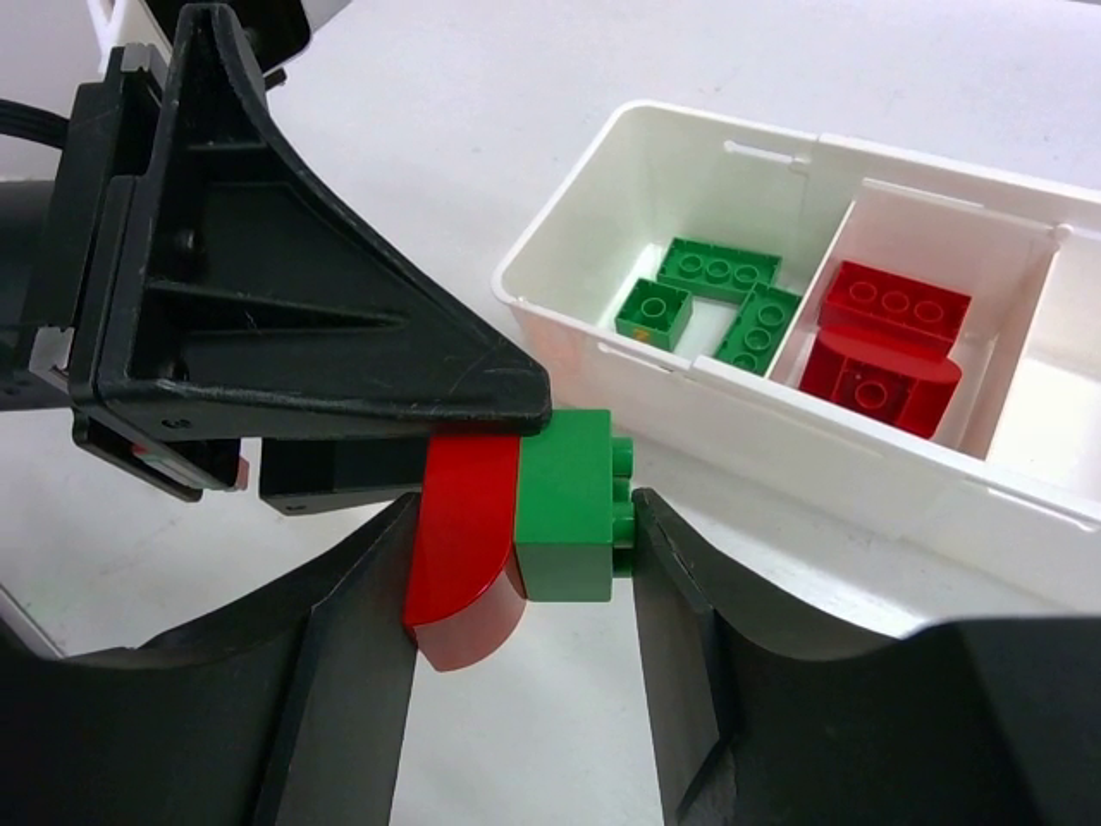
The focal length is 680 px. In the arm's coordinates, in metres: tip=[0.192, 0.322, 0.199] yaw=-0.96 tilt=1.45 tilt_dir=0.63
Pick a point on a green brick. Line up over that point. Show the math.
Green brick: at (568, 508)
Where the gripper would land: (529, 505)
Gap right in the image ≈ 0.011 m
Gap up in the image ≈ -0.009 m
Image right, in the arm's axes = (cos(yaw), sin(yaw)) = (cos(-0.96), sin(-0.96)) = (0.574, -0.819)
Image up, in the arm's axes = (-sin(yaw), cos(yaw)) = (0.819, 0.574)
Move = gap right × image right + gap up × image up = 0.011 × (0.574, -0.819) + (-0.009) × (0.819, 0.574) = (-0.001, -0.014) m
Target = tip + move = (0.192, 0.322) + (-0.001, -0.014) = (0.191, 0.308) m
Length of the move = √((-0.001)² + (-0.014)²) = 0.014 m
Already lined up (within 0.02 m)? 0.014 < 0.02, so yes
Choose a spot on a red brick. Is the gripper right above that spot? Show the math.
Red brick: at (465, 553)
Where the gripper would land: (529, 505)
Gap right in the image ≈ -0.009 m
Gap up in the image ≈ -0.017 m
Image right, in the arm's axes = (cos(yaw), sin(yaw)) = (cos(-0.96), sin(-0.96)) = (0.574, -0.819)
Image up, in the arm's axes = (-sin(yaw), cos(yaw)) = (0.819, 0.574)
Move = gap right × image right + gap up × image up = -0.009 × (0.574, -0.819) + (-0.017) × (0.819, 0.574) = (-0.019, -0.002) m
Target = tip + move = (0.192, 0.322) + (-0.019, -0.002) = (0.173, 0.320) m
Length of the move = √((-0.019)² + (-0.002)²) = 0.019 m
Lined up (within 0.02 m)? 0.019 < 0.02, so yes
